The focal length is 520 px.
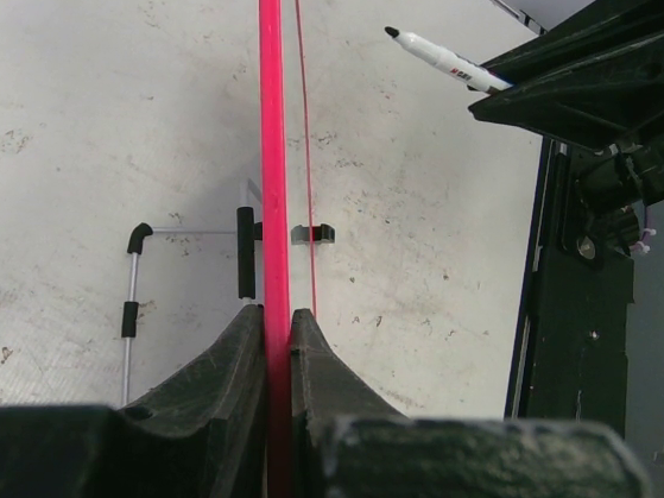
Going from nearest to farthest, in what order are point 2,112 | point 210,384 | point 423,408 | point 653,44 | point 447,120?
1. point 210,384
2. point 653,44
3. point 2,112
4. point 423,408
5. point 447,120

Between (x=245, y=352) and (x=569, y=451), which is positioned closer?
(x=569, y=451)

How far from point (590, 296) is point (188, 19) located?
528 millimetres

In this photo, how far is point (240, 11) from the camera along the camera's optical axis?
20.14 inches

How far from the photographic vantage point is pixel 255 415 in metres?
0.094

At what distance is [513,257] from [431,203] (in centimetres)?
11.6

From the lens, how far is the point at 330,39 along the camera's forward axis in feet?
1.823

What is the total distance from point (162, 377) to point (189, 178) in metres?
0.165

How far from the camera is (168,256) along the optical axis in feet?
1.311

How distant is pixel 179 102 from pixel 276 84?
1.144 ft

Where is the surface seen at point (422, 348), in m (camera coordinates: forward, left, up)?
(0.485, -0.084, -0.093)

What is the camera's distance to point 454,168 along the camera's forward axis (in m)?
0.580

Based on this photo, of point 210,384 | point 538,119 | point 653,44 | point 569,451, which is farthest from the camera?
point 538,119

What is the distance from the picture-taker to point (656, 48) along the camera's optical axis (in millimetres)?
244

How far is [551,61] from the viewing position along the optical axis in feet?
0.914

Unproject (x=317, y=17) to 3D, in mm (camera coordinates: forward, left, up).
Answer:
(558, 16, 250)

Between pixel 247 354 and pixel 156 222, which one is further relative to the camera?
pixel 156 222

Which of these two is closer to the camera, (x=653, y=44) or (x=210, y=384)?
(x=210, y=384)

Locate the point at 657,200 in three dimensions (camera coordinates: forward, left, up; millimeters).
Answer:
(573, -349, 52)

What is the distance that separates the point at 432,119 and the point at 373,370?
0.974 feet

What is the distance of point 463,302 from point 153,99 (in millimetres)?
352

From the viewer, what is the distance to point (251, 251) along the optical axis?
42.8 cm

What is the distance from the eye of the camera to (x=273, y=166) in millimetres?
126
